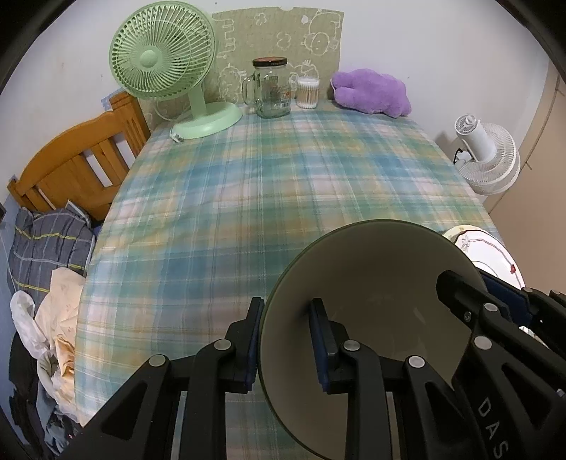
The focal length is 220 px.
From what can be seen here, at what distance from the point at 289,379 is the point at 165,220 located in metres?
0.27

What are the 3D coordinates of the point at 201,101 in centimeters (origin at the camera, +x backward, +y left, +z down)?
(-37.7, 18.5, -32.1)

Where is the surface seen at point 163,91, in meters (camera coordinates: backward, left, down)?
(-0.269, 0.216, -0.277)

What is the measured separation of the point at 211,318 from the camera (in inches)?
7.93

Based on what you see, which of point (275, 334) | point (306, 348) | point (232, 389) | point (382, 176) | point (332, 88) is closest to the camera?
point (232, 389)

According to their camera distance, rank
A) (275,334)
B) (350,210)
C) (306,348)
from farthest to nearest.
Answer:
(350,210)
(306,348)
(275,334)

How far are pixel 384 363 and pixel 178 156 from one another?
43.2 cm

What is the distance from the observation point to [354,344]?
0.07 metres

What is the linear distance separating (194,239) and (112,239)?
149mm

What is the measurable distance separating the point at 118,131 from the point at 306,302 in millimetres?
691

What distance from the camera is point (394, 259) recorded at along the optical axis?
0.12 meters

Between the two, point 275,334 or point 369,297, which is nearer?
point 275,334

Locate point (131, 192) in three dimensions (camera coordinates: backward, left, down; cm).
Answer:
(-30.7, 27.3, -9.5)

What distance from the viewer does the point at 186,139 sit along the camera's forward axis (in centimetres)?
39.0

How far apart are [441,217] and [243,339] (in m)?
0.33

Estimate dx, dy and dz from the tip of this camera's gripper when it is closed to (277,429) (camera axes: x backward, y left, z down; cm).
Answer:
(-1.5, 0.6, 13.1)

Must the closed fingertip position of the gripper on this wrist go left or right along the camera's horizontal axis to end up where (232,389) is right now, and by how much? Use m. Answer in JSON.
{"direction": "left", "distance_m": 0.018}

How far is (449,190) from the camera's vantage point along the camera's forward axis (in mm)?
304

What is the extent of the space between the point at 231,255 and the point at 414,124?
0.57 metres

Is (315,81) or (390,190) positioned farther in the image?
(315,81)

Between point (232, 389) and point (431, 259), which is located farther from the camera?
point (431, 259)

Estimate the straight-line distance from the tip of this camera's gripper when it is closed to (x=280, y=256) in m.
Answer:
0.11

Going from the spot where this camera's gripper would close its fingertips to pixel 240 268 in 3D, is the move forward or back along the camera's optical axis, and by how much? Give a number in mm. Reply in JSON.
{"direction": "forward", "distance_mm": 101}

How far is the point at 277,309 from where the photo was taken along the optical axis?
0.10 metres

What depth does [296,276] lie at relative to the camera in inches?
4.10

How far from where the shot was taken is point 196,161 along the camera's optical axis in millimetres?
339

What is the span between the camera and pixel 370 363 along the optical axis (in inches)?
2.52
